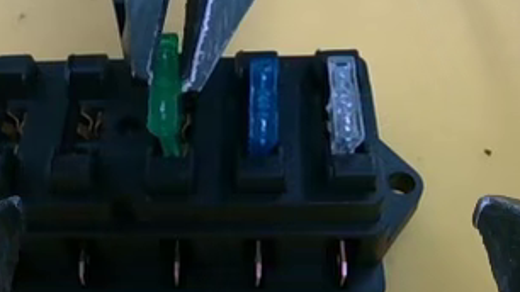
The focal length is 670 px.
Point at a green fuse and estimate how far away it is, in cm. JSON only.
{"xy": [167, 90], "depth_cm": 11.8}
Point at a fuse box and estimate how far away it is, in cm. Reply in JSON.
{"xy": [153, 192], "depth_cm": 11.6}
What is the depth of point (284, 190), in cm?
11.6
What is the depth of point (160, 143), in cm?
12.1
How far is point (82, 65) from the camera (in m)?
0.134
